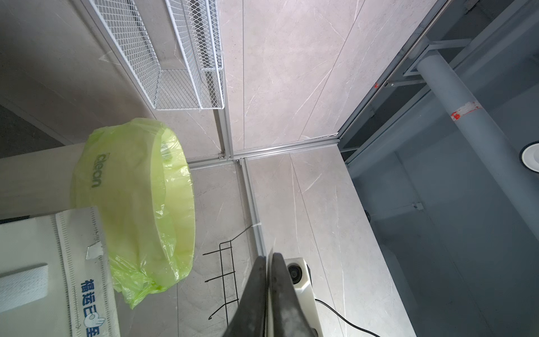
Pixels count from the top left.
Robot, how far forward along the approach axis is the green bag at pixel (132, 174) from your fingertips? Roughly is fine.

16 cm.

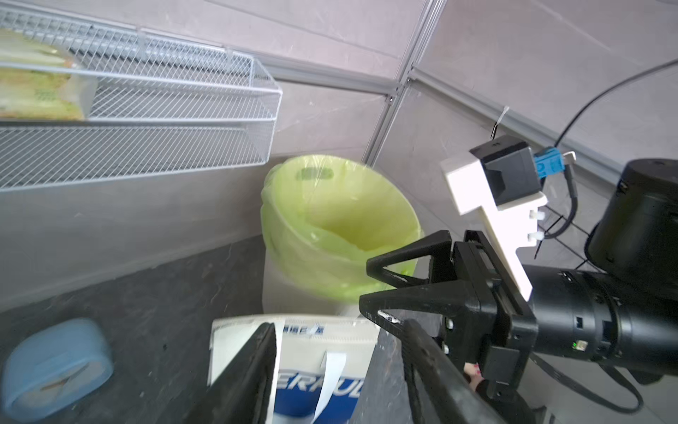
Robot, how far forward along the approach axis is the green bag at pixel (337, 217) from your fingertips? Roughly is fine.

41 cm.

